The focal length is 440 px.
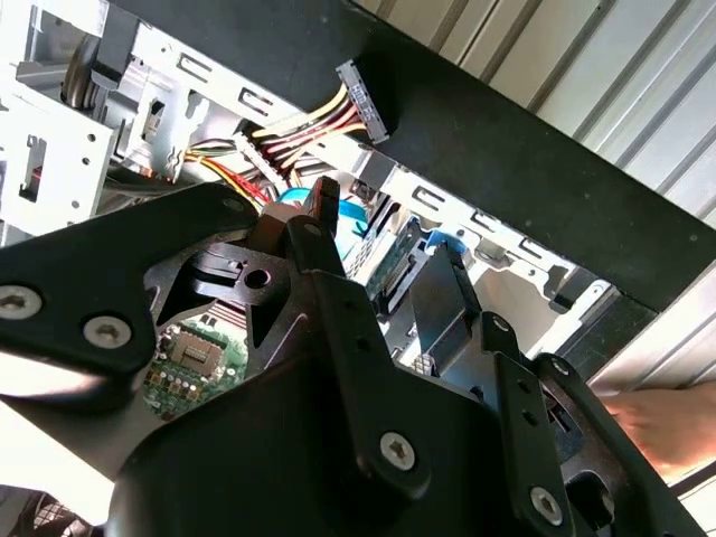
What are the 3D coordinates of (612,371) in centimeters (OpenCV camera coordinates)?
(23.7, 9.8, 40.7)

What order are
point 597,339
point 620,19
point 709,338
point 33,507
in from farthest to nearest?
point 709,338 → point 33,507 → point 620,19 → point 597,339

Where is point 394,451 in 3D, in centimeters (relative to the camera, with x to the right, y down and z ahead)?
(0.6, 2.7, 6.5)

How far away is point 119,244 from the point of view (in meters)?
0.080

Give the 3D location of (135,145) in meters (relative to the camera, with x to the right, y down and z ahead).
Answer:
(-0.134, -0.073, 0.267)

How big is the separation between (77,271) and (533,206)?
0.138m

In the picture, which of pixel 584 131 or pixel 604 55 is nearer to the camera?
pixel 604 55

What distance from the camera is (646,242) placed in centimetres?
15.9

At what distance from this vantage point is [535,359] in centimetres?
12.2

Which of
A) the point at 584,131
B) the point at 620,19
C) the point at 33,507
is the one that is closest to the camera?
the point at 620,19

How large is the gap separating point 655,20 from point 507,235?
0.224 meters

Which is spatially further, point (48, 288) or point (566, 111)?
point (566, 111)

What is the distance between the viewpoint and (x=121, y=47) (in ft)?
0.469

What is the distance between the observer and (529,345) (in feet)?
0.648

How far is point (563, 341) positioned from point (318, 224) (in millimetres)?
126

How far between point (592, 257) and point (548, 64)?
18.7cm

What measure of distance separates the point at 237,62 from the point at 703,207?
35.7 centimetres

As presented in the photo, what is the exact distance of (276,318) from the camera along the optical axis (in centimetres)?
10.3

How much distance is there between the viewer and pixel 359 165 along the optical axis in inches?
6.22

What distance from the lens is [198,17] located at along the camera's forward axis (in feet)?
0.439

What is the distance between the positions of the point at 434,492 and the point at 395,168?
11.4 cm

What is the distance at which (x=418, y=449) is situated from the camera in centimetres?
6.6
